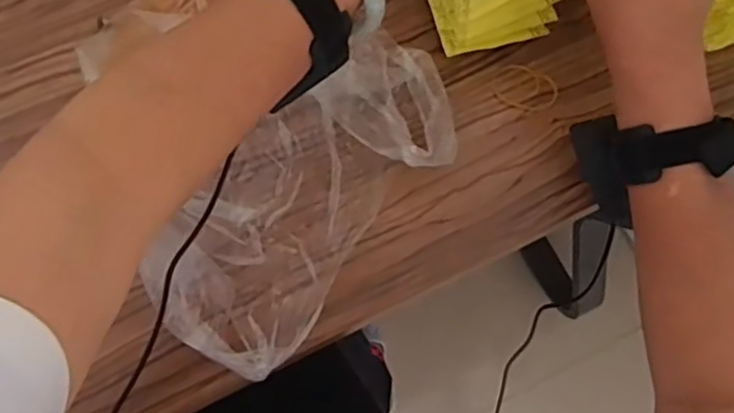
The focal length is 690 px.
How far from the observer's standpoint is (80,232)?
30.6cm

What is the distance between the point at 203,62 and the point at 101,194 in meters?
0.084

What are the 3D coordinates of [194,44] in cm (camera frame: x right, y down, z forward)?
(-8.8, -8.2, 35.2)

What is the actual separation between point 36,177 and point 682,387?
0.361m

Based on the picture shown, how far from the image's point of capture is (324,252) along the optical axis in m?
0.486

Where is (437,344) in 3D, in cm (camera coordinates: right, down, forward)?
(12.5, 24.2, 121.5)

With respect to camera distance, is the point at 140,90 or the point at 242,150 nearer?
the point at 140,90

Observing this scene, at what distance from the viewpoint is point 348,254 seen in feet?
1.594

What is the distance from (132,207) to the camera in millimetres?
332

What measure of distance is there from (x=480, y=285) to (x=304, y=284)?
2.508 feet

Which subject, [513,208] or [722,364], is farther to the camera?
[513,208]

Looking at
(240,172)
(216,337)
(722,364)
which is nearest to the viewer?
(722,364)

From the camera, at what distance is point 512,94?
1.723 feet

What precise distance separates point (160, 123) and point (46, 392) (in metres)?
0.132

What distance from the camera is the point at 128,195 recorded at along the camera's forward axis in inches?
12.99

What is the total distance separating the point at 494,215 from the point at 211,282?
0.203 m

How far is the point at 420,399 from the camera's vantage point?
1226mm

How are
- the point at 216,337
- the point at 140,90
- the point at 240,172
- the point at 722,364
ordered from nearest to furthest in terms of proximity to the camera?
the point at 140,90 → the point at 722,364 → the point at 216,337 → the point at 240,172

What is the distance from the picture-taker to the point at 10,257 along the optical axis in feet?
0.936

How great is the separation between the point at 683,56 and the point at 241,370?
34.3cm

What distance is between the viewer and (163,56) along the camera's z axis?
13.64 inches

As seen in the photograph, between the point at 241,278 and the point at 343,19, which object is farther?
the point at 241,278

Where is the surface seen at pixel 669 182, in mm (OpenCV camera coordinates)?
(180, -14, 401)
